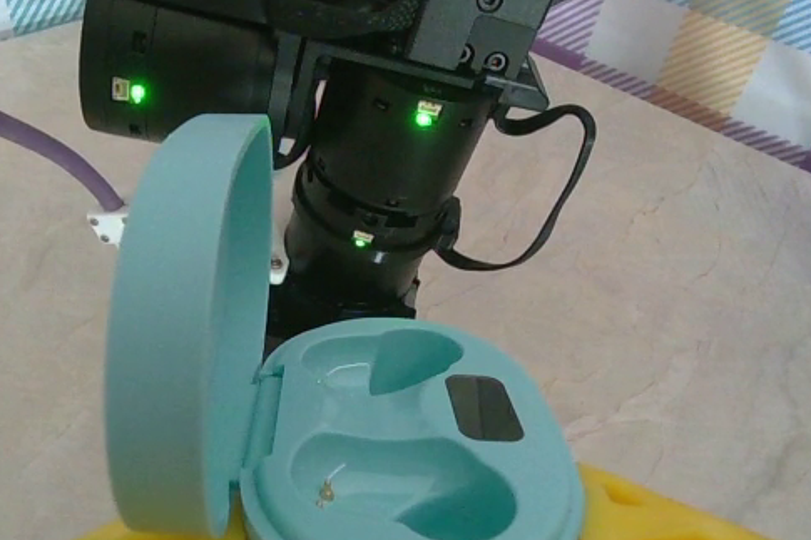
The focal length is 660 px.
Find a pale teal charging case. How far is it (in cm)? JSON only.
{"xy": [393, 457], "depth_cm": 7.8}
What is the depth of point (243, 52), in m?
0.187
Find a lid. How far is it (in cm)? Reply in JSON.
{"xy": [186, 336], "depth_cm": 4.9}
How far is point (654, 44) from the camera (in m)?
0.719
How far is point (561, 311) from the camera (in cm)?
42.3
